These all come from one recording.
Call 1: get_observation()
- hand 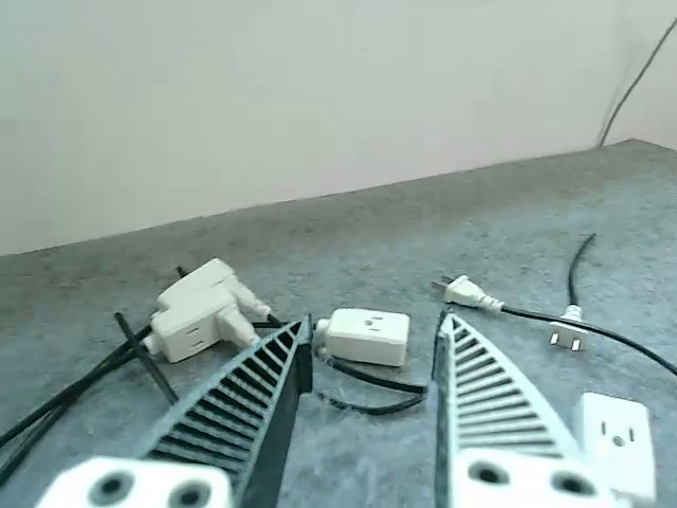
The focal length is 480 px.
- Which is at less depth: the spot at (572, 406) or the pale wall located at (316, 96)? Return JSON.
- {"answer": "spot at (572, 406)"}
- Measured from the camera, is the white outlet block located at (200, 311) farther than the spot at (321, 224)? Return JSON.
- {"answer": false}
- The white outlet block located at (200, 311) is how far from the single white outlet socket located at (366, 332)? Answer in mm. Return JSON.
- {"answer_mm": 107}
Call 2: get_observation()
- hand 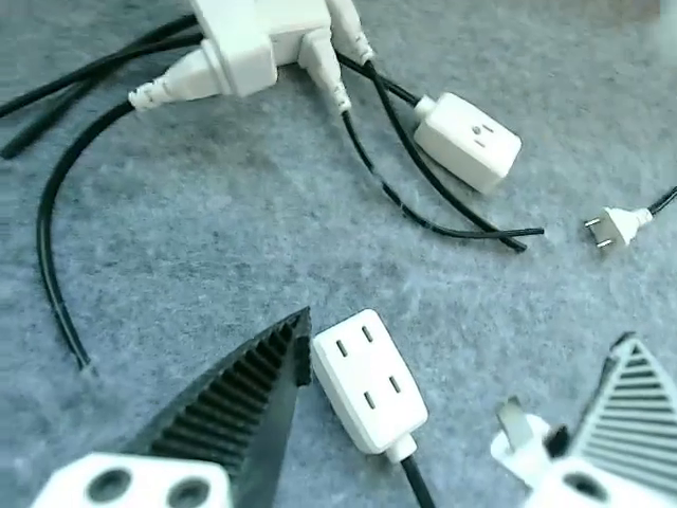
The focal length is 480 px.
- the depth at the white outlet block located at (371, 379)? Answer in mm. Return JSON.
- {"answer_mm": 183}
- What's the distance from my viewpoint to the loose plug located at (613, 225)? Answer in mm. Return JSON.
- {"answer_mm": 254}
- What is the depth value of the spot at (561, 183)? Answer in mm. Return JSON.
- {"answer_mm": 276}
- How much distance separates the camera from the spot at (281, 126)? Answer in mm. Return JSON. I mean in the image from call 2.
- {"answer_mm": 248}
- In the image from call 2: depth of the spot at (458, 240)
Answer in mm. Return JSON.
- {"answer_mm": 243}
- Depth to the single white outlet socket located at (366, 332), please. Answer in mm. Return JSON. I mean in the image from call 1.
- {"answer_mm": 291}
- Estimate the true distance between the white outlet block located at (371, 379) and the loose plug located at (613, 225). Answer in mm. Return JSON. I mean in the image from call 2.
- {"answer_mm": 164}
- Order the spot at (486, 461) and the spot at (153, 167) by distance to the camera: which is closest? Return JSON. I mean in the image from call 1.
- {"answer": "spot at (486, 461)"}
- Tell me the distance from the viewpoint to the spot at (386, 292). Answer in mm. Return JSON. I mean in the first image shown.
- {"answer_mm": 363}
